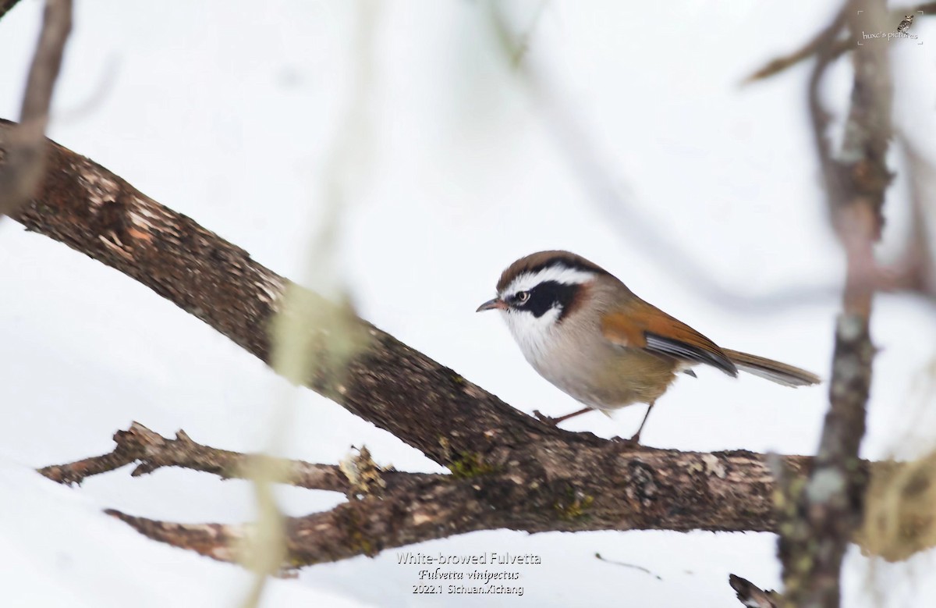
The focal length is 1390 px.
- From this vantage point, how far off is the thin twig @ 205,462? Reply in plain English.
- The depth of the thin twig @ 205,462 is 42.3 cm.
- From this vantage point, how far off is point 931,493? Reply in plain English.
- The depth of point 931,493 is 38.5 cm.
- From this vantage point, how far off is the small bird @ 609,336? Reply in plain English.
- The depth of the small bird @ 609,336 is 46.4 cm.
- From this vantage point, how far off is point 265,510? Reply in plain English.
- The depth of point 265,510 is 28.0 cm.
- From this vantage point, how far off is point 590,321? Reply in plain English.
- The depth of point 590,321 is 46.7 cm.
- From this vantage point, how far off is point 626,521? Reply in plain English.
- The depth of point 626,521 is 44.2 cm.
